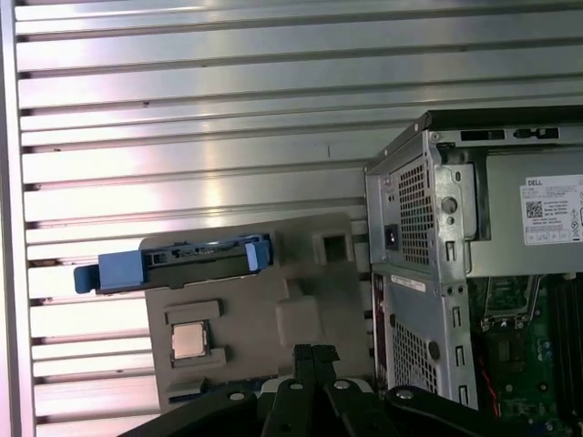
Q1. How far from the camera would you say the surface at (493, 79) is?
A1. 15.4 inches.

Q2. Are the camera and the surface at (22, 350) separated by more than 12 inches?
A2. Yes.

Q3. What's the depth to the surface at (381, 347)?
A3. 13.6 inches.

